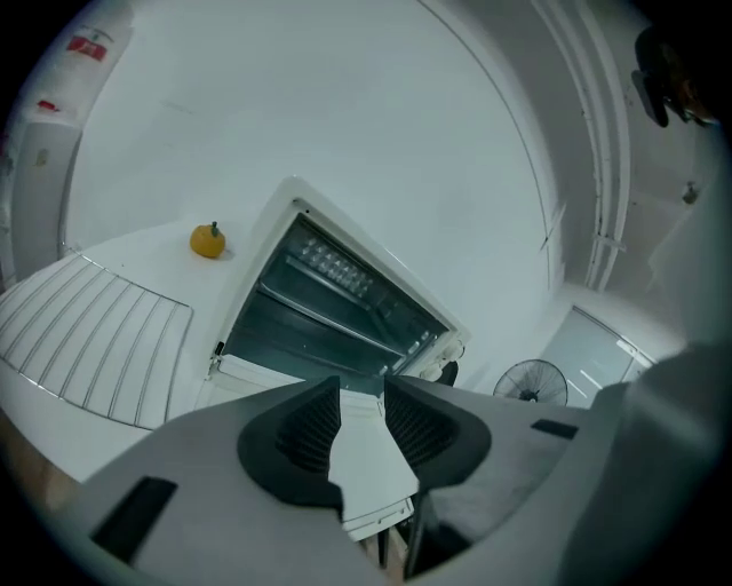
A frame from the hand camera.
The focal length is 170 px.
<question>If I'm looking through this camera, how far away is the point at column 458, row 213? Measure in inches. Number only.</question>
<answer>26.1</answer>
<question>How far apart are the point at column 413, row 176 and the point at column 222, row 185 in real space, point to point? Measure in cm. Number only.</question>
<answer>62.1</answer>
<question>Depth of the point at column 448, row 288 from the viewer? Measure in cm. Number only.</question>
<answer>84.2</answer>
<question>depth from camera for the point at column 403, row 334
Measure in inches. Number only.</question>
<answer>15.3</answer>
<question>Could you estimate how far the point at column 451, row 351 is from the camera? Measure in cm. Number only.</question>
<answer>31.4</answer>
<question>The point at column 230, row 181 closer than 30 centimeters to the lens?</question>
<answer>No</answer>
